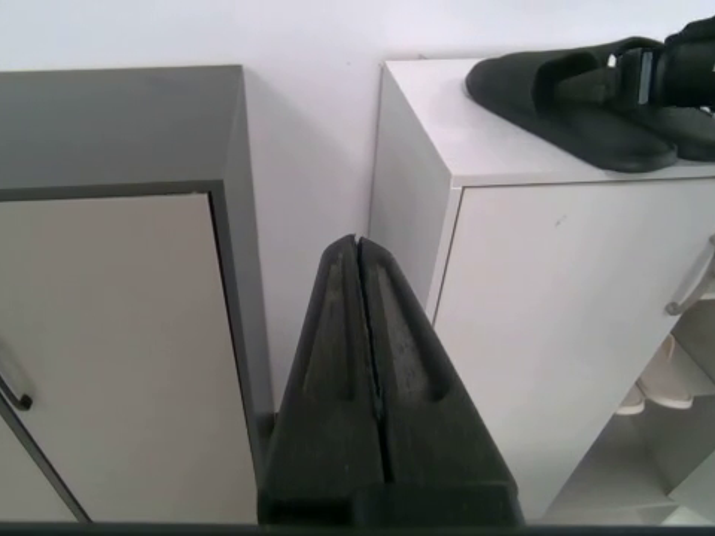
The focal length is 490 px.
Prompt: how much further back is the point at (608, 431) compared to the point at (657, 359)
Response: 15.7cm

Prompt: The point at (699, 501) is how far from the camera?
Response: 83.1cm

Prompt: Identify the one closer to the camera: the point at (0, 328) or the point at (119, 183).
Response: the point at (119, 183)

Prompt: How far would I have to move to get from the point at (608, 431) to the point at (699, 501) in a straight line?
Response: 15.9cm

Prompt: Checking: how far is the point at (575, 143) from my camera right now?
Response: 39.7cm

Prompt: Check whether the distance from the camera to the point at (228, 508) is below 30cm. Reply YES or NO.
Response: NO

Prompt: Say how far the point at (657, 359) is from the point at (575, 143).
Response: 53.9cm

